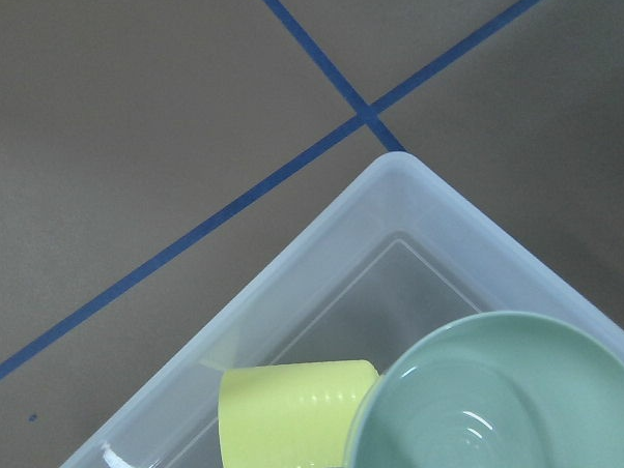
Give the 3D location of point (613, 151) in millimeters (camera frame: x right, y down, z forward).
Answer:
(195, -53, 310)

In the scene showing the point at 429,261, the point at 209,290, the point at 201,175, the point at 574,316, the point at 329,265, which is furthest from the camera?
the point at 201,175

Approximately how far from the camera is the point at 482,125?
0.330m

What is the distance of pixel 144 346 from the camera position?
1.085 ft

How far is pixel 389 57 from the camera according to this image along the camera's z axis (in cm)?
35.7

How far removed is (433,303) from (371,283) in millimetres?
41

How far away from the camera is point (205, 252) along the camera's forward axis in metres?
0.341

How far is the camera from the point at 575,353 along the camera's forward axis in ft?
0.658

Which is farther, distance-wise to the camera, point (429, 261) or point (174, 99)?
point (174, 99)

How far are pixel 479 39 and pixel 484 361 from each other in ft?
0.784

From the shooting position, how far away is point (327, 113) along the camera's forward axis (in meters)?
0.353

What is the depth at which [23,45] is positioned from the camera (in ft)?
1.387

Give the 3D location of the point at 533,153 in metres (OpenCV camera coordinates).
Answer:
(0.147, -0.053, 0.319)

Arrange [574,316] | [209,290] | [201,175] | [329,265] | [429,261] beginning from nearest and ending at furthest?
[574,316], [329,265], [429,261], [209,290], [201,175]

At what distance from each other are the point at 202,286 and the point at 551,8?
0.317 m

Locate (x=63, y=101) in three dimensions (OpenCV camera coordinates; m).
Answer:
(-0.204, -0.109, 0.398)

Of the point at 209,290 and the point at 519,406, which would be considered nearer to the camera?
the point at 519,406

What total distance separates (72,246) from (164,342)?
0.349 ft

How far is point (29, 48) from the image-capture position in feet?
1.378

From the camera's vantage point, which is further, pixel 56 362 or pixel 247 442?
pixel 56 362

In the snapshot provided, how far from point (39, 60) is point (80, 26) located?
0.045m

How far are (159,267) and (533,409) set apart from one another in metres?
0.251

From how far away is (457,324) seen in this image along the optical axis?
200 millimetres
